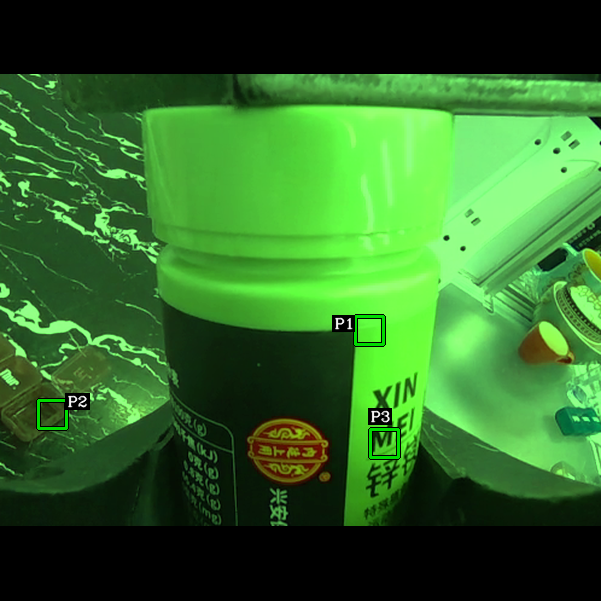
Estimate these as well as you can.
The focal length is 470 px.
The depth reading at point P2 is 342 millimetres.
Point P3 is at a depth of 79 millimetres.
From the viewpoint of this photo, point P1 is 70 millimetres away.
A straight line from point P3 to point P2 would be 335 millimetres long.
